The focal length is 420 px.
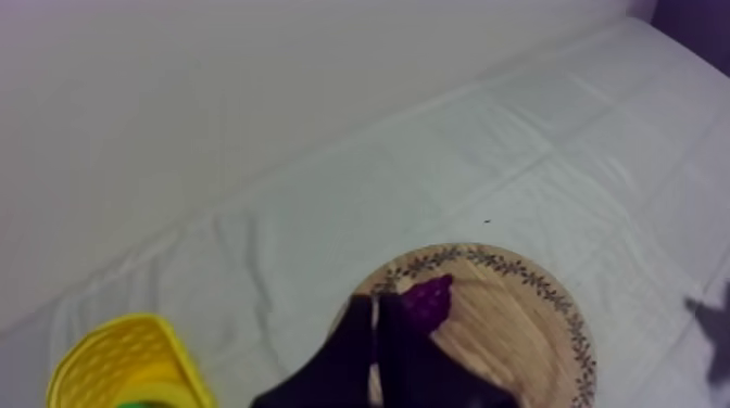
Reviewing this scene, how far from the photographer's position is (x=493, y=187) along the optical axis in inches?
23.94

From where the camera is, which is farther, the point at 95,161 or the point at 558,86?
the point at 558,86

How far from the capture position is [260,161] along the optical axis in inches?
24.23

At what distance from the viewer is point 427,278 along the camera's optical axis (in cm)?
52.5

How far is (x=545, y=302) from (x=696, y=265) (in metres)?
0.27

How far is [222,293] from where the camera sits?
553mm

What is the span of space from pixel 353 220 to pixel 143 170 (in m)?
0.31

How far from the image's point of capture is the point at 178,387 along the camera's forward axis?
0.46 m

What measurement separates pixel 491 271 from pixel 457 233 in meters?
0.08

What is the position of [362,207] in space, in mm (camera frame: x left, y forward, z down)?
(3, 624, 0)

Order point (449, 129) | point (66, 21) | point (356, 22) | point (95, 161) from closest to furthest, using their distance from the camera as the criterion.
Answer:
1. point (66, 21)
2. point (95, 161)
3. point (356, 22)
4. point (449, 129)

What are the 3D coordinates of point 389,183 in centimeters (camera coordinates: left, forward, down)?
(-3.8, 64.7, -3.7)

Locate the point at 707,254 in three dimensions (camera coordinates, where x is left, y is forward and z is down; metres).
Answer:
(-0.525, 0.481, 0.072)

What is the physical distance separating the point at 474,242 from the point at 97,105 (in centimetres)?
52.2

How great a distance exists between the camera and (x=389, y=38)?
609mm

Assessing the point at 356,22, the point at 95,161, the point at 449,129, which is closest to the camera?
the point at 95,161

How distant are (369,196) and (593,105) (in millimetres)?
465

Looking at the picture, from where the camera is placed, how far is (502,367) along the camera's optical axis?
448 mm

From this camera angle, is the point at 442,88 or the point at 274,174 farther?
the point at 442,88

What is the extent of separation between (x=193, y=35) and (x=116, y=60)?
0.10 metres

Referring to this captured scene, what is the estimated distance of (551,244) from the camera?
53.5 cm

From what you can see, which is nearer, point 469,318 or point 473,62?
point 469,318

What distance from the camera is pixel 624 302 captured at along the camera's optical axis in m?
0.47
